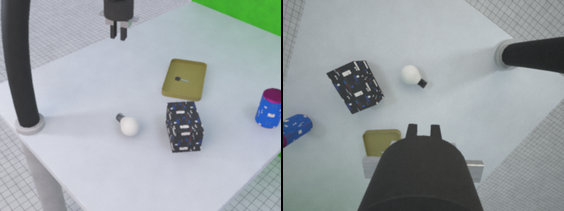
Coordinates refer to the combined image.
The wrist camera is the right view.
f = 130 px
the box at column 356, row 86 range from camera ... 36.9 cm
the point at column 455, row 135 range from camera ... 52.3 cm
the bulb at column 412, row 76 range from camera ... 39.2 cm
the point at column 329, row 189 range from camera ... 61.2 cm
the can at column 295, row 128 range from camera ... 43.3 cm
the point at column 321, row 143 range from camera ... 53.0 cm
